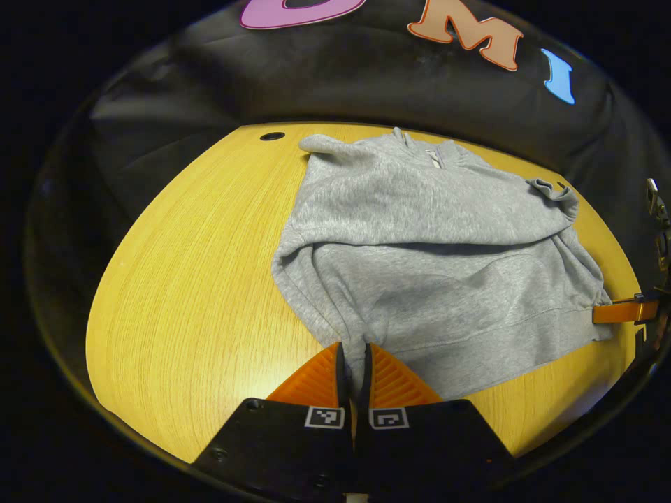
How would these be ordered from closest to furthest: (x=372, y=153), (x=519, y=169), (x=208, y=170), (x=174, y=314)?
(x=174, y=314), (x=372, y=153), (x=208, y=170), (x=519, y=169)

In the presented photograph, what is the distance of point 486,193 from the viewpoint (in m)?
0.219

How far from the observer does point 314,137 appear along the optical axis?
0.257 m

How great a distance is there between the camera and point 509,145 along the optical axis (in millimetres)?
420

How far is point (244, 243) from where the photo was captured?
204 mm

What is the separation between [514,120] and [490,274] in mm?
574

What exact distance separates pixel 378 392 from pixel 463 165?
39.0cm

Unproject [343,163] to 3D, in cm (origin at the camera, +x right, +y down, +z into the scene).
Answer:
(0.7, -11.0, 22.8)

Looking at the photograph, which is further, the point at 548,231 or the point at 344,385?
the point at 548,231

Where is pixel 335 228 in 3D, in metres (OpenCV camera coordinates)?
(0.000, -0.022, 0.187)

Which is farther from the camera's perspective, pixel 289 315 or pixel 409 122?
pixel 409 122

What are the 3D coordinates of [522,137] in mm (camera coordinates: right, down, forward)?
(510, -372, 379)

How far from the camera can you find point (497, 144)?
430 mm

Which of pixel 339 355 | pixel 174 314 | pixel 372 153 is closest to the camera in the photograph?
pixel 339 355

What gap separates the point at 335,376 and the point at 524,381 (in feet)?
0.534

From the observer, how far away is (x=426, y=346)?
13.3 cm

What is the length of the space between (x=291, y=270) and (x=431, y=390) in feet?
0.454

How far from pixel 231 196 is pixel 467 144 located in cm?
55.2

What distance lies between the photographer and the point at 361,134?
0.405 metres

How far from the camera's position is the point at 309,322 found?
5.93 inches

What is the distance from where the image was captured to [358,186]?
0.184 m

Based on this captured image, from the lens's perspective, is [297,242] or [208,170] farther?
[208,170]

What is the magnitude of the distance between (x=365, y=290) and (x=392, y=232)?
0.061 metres
